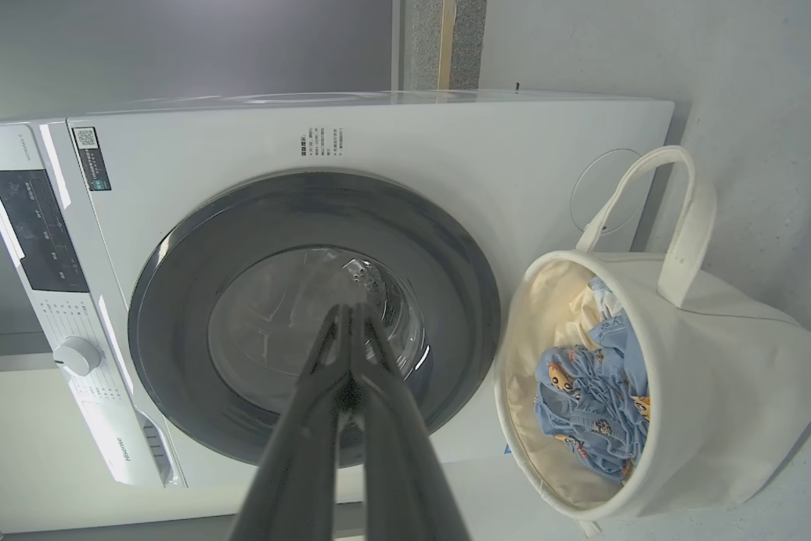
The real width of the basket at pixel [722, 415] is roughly 12.3 inches.
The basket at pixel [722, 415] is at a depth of 12.4 inches.
